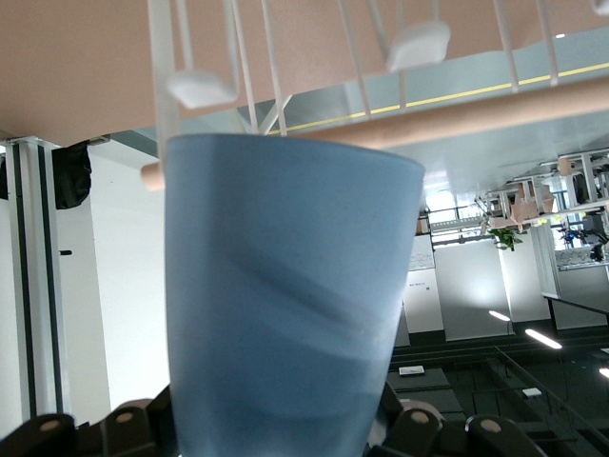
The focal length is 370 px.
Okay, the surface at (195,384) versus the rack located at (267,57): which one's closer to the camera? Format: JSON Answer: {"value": "surface at (195,384)"}
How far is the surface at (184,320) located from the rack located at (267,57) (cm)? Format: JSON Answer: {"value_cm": 36.2}
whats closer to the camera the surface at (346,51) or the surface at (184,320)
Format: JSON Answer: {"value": "surface at (184,320)"}
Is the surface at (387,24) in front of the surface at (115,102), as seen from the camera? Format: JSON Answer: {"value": true}
